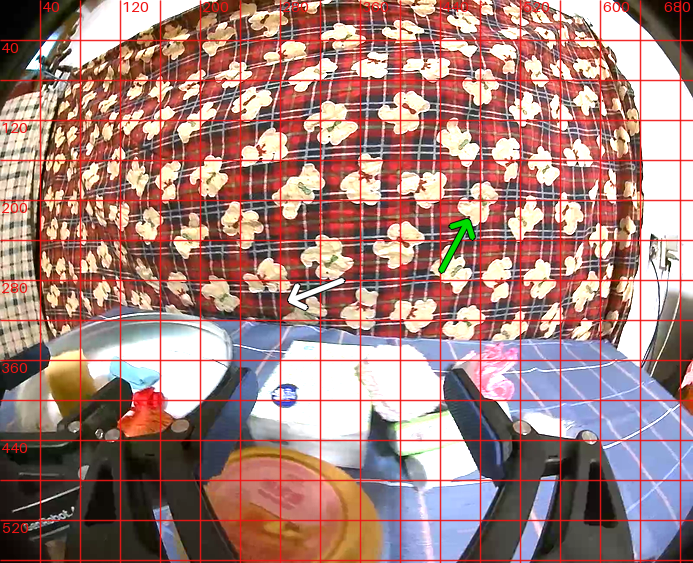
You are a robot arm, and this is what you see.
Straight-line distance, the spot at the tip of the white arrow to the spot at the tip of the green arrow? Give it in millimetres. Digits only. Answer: 312
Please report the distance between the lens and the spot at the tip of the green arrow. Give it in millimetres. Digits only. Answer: 378
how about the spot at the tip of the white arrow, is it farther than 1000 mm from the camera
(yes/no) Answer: no
